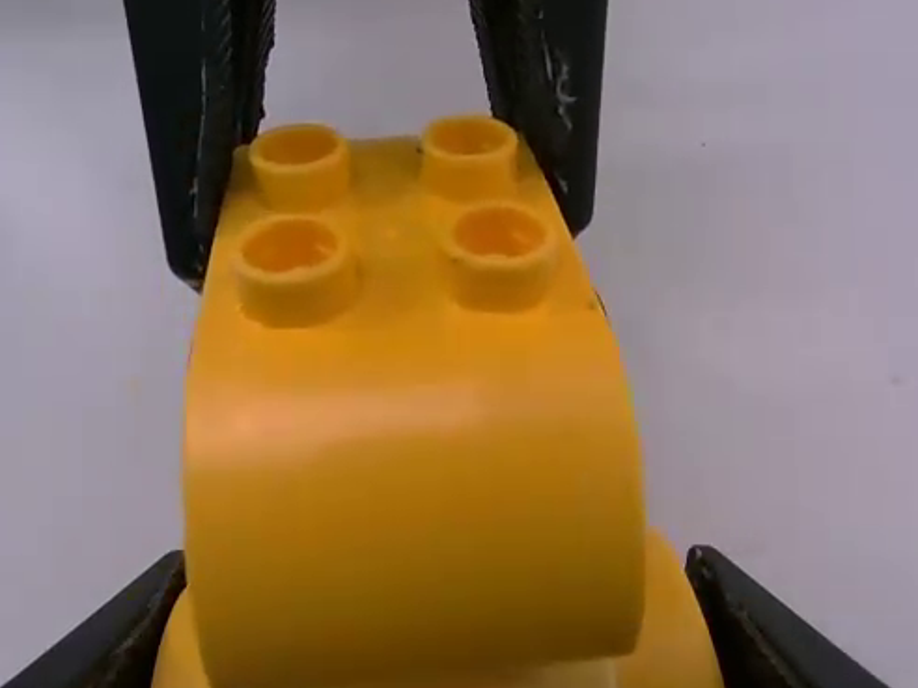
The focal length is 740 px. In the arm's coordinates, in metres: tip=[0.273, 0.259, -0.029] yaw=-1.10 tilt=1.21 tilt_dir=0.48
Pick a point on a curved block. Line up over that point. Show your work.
Curved block: at (413, 487)
Where the gripper would land: (448, 593)
Offset right in the picture ≈ -0.001 m
Offset up in the picture ≈ -0.012 m (measured in the arm's xy plane; from this camera angle, the point appears above the landing spot)
Picture right, in the arm's axes = (cos(yaw), sin(yaw)) = (cos(-1.10), sin(-1.10)) = (0.454, -0.891)
Picture up, in the arm's axes = (-sin(yaw), cos(yaw)) = (0.891, 0.454)
Move = offset right · picture right + offset up · picture up = -0.001 · (0.454, -0.891) + (-0.012) · (0.891, 0.454) = (-0.011, -0.005) m
Target = tip + move = (0.273, 0.259) + (-0.011, -0.005) = (0.262, 0.254) m
Distance to move = √((-0.011)² + (-0.005)²) = 0.012 m
Lined up before moving (within 0.02 m)? 0.012 < 0.02, so yes
